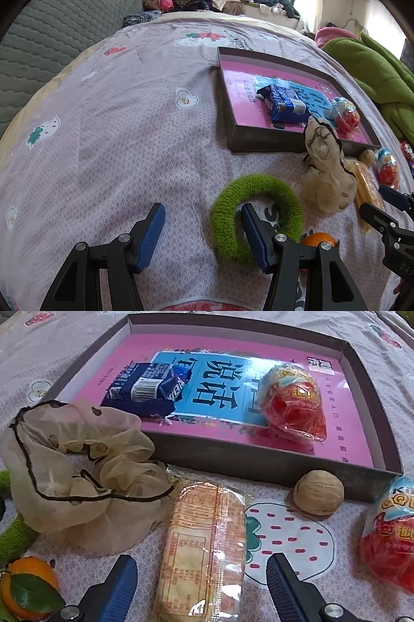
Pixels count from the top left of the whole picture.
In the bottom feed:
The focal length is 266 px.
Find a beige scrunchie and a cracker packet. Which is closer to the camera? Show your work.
Beige scrunchie: at (81, 470), depth ≈ 14.7 cm
Cracker packet: at (202, 556), depth ≈ 11.8 cm
Comparison: 11.8 < 14.7
Answer: cracker packet
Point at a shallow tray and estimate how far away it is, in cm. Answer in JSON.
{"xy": [275, 472], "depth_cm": 17.1}
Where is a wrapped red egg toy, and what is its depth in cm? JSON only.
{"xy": [297, 405], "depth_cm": 16.9}
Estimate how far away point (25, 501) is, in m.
0.11
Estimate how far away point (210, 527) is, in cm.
12.8
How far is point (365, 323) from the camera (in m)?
0.38
